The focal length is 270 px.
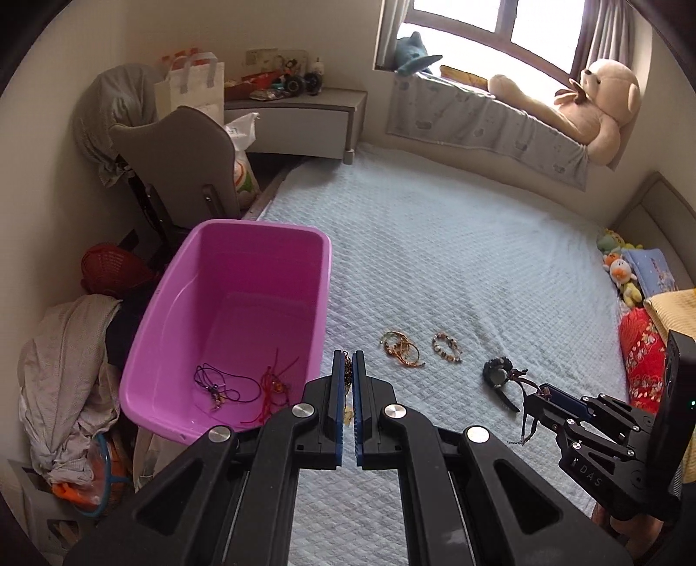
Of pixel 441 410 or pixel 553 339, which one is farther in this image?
pixel 553 339

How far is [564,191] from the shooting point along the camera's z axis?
106.4cm

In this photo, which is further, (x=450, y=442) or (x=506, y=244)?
(x=506, y=244)

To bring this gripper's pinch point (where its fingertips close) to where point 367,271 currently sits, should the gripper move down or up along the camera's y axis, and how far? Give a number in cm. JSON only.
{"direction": "up", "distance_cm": 8.3}

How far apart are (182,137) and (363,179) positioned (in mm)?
641

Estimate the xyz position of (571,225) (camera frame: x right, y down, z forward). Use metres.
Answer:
(1.175, -0.346, 1.006)

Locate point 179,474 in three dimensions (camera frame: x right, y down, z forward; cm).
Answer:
(-4.5, 4.9, 4.8)

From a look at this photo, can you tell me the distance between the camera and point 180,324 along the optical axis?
382mm

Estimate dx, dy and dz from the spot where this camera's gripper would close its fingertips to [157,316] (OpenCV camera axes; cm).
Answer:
(-27.7, 0.1, 18.5)

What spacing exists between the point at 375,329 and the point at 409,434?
0.485 meters

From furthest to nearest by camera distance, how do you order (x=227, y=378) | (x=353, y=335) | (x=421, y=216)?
(x=421, y=216)
(x=353, y=335)
(x=227, y=378)

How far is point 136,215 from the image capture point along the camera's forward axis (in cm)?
100.1

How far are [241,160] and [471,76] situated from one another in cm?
145.9

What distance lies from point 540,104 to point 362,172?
104.5 centimetres

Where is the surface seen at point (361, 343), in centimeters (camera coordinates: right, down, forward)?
(2.7, 10.3, 52.7)

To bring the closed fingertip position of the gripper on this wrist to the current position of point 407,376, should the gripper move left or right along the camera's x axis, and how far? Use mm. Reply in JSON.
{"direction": "right", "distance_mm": 117}

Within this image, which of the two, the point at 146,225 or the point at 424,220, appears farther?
the point at 146,225

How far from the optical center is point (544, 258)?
2.587 ft

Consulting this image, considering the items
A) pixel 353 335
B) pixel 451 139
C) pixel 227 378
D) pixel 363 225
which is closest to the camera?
pixel 227 378

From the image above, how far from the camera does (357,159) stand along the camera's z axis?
101.9cm

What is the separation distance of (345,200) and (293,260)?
0.423 m

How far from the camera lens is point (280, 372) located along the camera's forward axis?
0.469 metres

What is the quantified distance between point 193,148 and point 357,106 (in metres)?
0.547

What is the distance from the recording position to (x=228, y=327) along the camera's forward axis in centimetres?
50.8

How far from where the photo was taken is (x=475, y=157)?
108.9cm

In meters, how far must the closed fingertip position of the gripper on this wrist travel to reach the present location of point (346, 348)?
0.395

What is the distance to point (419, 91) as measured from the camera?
0.917 meters
